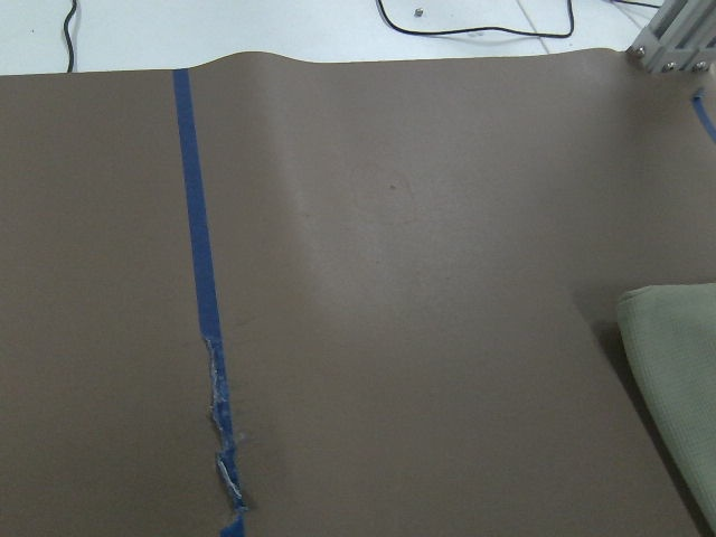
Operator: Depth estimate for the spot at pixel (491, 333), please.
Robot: The camera is 293 mm from the spot at pixel (491, 333).
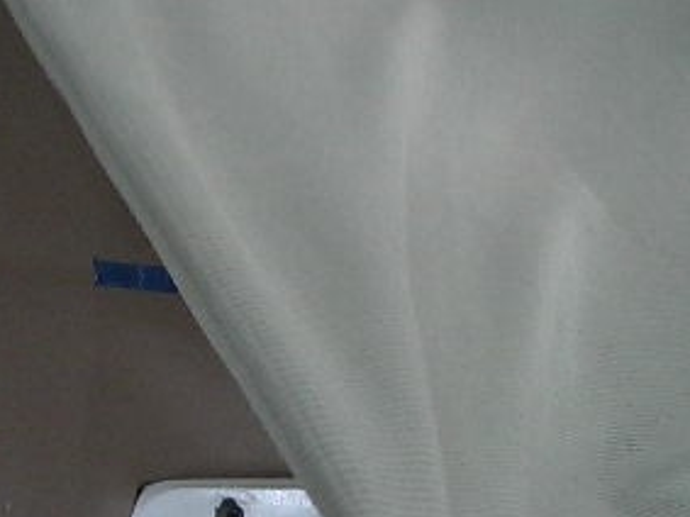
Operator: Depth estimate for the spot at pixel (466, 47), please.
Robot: The camera is 474 mm from the spot at pixel (466, 47).
